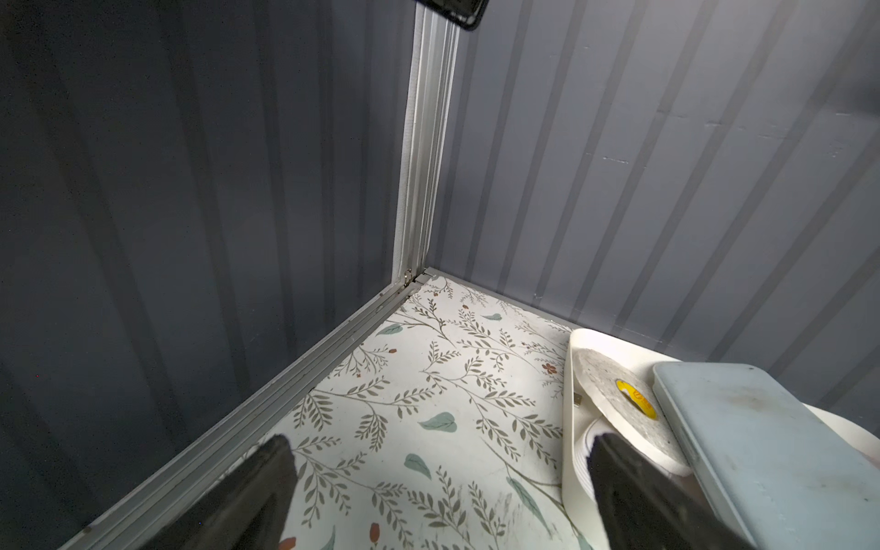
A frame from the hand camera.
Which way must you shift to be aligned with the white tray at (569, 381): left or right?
right

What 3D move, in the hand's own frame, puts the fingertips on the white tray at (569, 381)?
right 11.7 cm, then down 11.6 cm, then forward 14.3 cm

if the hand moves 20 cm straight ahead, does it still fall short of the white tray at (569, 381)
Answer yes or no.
no

